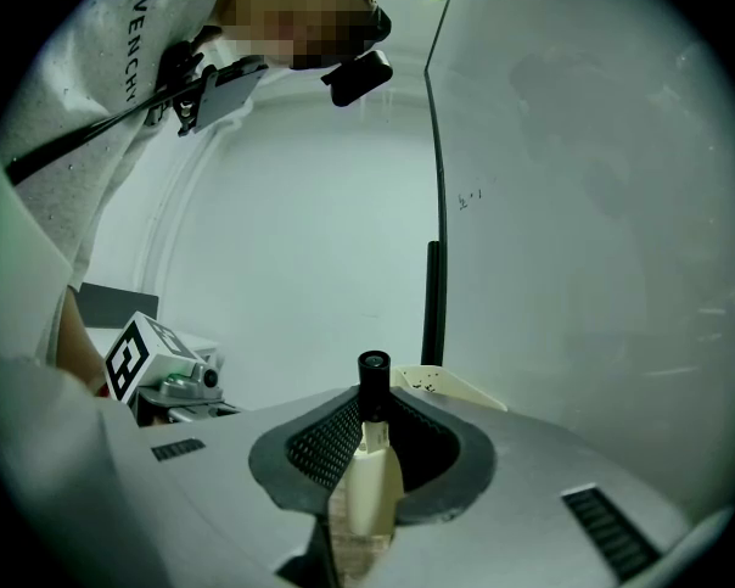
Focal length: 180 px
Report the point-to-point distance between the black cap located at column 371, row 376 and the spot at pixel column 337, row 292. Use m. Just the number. 1.31
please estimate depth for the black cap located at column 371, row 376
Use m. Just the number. 0.09
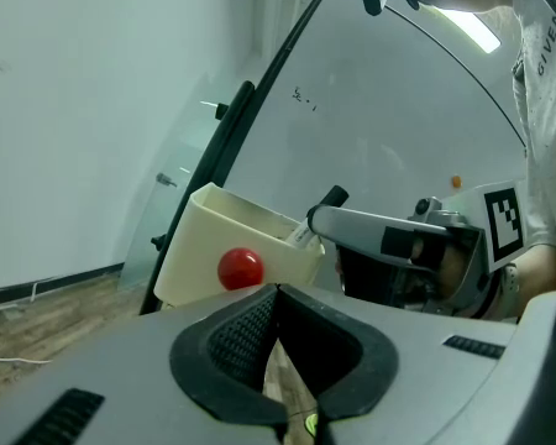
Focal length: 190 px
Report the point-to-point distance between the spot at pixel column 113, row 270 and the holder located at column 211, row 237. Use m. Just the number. 2.26
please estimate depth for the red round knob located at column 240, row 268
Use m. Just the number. 0.13
